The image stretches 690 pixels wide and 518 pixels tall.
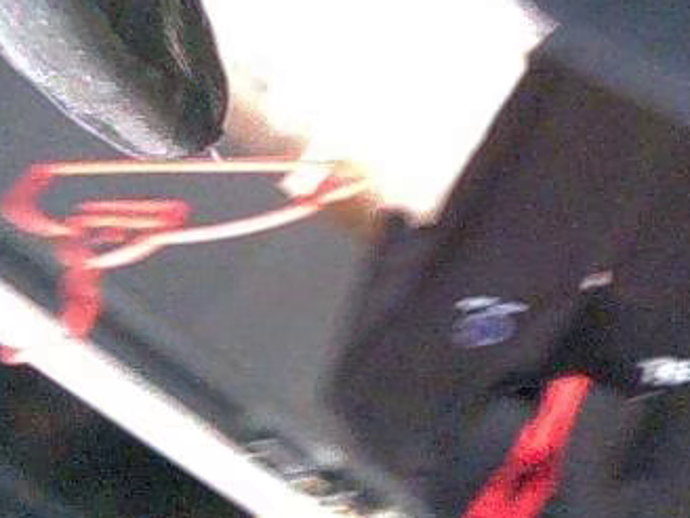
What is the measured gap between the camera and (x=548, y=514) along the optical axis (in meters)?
0.671

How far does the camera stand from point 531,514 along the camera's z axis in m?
0.668

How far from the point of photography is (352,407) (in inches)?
30.68

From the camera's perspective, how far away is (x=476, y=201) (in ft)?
2.759

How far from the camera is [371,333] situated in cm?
80.4

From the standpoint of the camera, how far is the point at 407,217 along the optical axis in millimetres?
855

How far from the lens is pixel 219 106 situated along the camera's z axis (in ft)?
0.335
